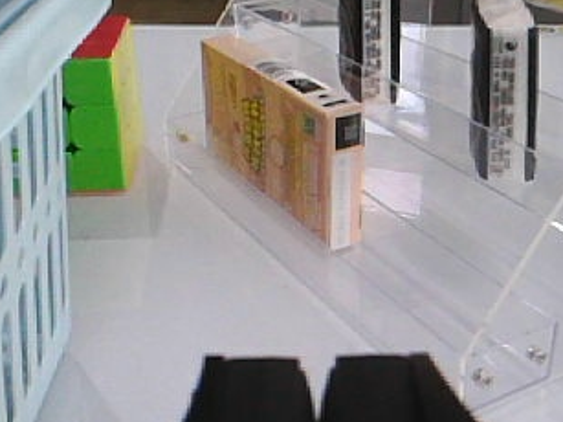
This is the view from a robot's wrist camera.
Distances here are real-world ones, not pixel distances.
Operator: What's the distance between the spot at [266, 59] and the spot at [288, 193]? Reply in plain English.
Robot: 8.4 centimeters or so.
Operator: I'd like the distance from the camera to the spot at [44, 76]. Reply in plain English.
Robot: 27.3 centimeters or so.
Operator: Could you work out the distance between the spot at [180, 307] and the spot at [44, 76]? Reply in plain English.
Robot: Roughly 21.7 centimeters in a straight line.
